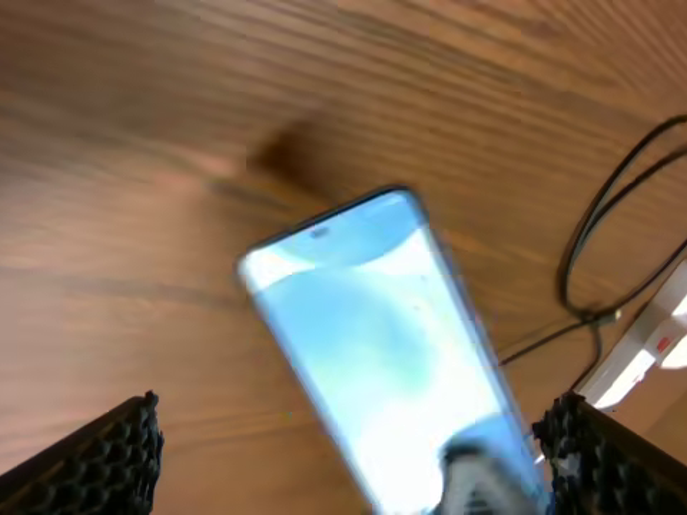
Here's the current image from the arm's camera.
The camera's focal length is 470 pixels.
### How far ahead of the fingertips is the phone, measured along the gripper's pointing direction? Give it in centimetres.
Roughly 7.9 centimeters.

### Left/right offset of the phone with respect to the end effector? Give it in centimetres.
Right 0.6 centimeters.

